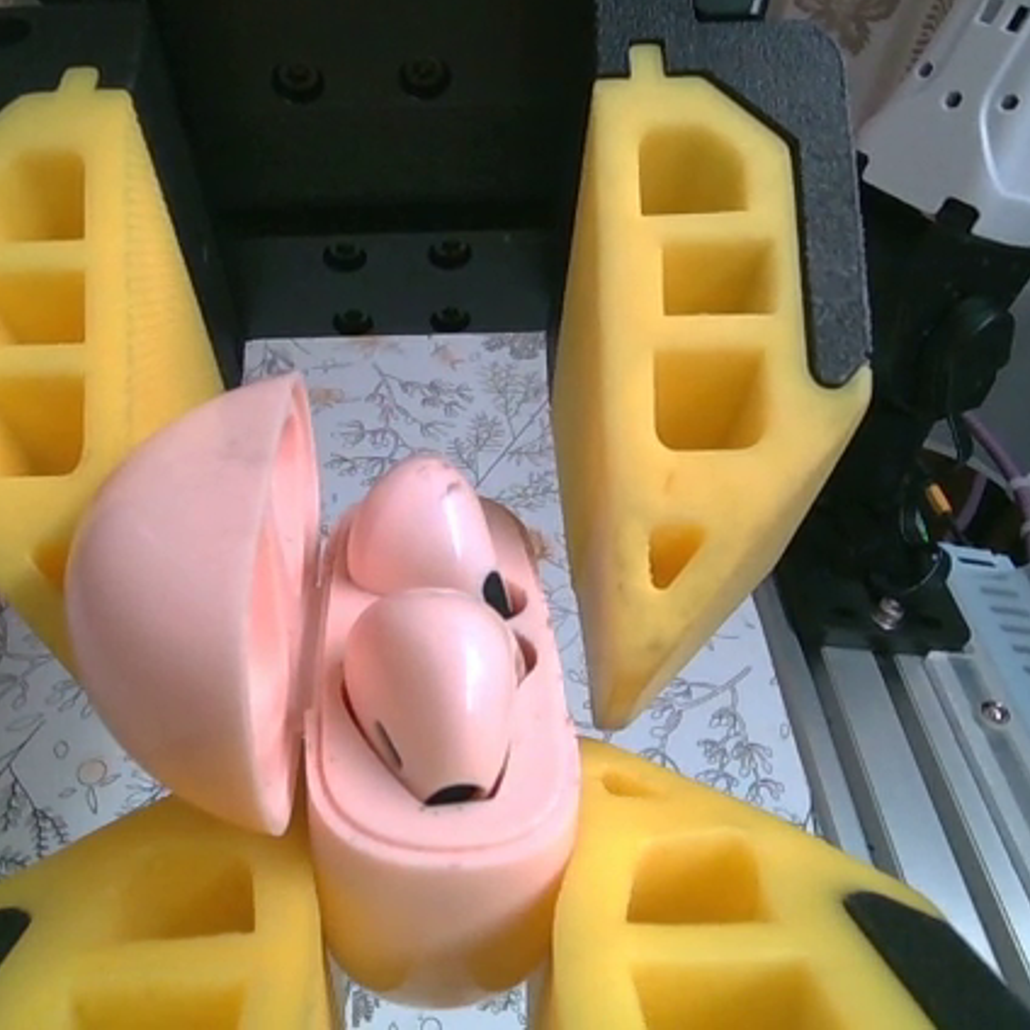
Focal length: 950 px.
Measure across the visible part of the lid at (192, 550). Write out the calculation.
Real size ≈ 2.9 cm
Edge pixels: (172, 789), (205, 404)
Size in pixels = √((205 − 172)² + (789 − 404)²) = 386 px
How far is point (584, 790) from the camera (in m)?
0.075
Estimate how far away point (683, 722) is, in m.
0.340
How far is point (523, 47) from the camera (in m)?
0.117
